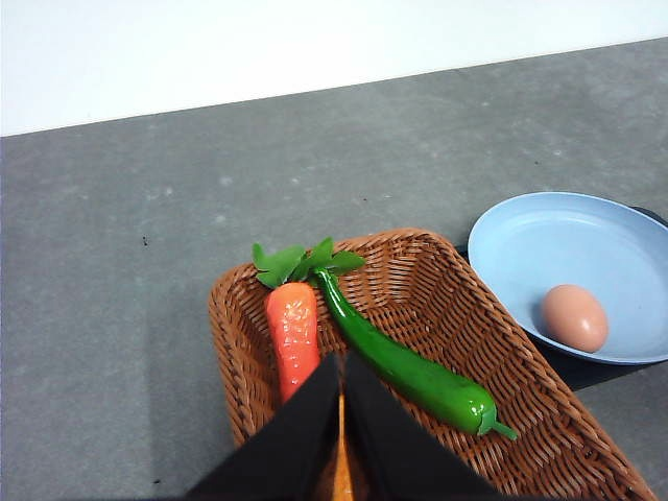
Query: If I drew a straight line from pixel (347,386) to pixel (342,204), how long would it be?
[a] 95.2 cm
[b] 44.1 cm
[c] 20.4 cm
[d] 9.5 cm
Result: b
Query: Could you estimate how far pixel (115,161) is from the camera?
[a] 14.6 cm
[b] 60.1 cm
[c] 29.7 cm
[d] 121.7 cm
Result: b
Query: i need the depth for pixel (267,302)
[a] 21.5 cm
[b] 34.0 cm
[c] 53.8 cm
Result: b
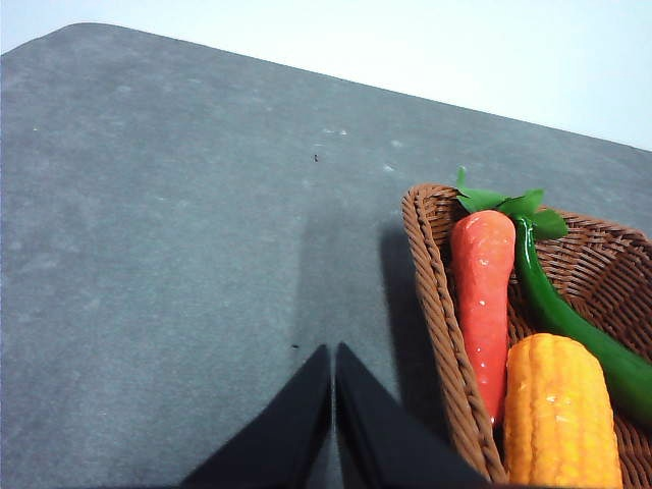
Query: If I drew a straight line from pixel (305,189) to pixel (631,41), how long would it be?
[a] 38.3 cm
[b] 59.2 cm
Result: b
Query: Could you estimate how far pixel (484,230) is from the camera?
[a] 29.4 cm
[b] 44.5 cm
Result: a
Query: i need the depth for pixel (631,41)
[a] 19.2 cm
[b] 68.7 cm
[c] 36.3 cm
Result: b
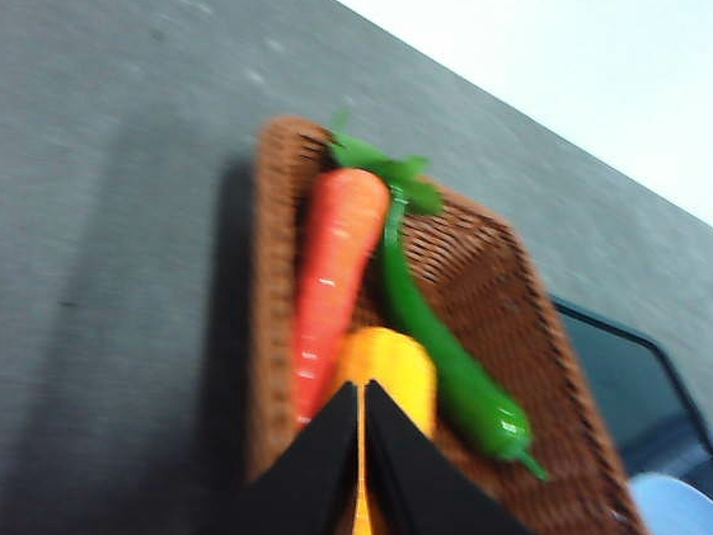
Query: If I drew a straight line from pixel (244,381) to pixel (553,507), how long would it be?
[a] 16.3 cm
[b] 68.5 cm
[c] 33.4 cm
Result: a
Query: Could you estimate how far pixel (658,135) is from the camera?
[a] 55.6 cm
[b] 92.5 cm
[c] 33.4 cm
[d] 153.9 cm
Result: b
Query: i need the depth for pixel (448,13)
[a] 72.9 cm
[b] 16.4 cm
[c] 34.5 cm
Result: a
